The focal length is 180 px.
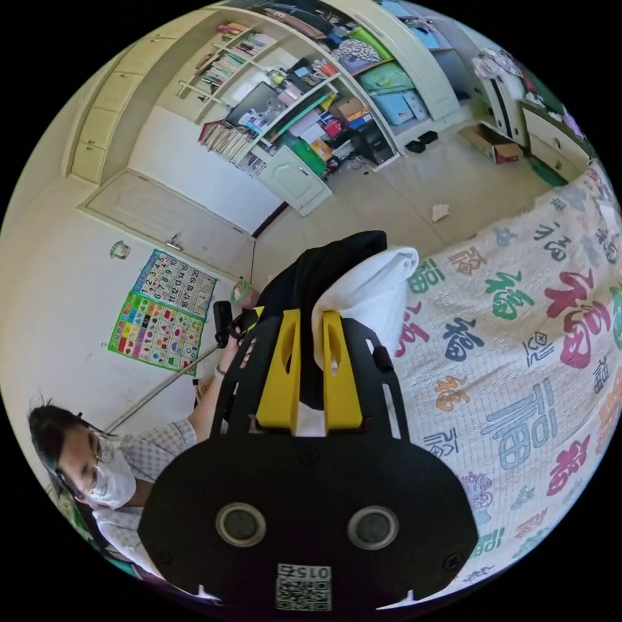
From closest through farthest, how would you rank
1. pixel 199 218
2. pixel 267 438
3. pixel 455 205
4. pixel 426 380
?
1. pixel 267 438
2. pixel 426 380
3. pixel 455 205
4. pixel 199 218

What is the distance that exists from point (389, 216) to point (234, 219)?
2106 mm

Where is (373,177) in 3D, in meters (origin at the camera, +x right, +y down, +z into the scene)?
(0.564, -1.194, 1.262)

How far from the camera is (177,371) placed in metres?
1.111

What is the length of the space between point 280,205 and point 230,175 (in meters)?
0.783

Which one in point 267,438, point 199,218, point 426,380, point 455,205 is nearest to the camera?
point 267,438

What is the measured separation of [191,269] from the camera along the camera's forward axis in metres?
1.555

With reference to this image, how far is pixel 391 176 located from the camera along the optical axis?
3.662ft

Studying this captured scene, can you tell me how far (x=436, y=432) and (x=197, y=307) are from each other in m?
1.768

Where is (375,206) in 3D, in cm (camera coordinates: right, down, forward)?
(49.2, -80.1, 115.1)

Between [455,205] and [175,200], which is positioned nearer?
[455,205]

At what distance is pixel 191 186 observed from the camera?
1670 millimetres

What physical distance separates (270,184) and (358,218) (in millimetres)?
922

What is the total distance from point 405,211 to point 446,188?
1.079 ft

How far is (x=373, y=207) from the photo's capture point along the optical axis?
1.166m

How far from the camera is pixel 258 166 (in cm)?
133.3

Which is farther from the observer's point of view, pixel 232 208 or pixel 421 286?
pixel 232 208

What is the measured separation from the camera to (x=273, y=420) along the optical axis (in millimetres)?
60

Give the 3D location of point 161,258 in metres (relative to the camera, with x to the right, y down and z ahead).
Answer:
(-1.369, -0.525, 1.319)

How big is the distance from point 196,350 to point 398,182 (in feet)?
6.738

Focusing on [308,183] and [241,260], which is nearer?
[308,183]

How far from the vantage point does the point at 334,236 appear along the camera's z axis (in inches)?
54.10

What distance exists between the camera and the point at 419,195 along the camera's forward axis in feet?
2.960
